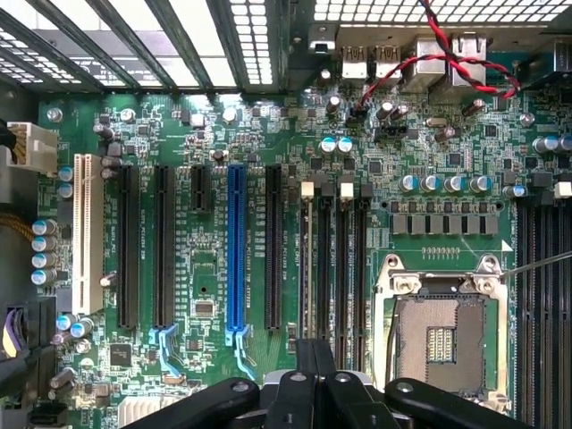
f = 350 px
Q: Depth reading at the CPU socket? Answer in mm. No need to be exact.
A: 199 mm
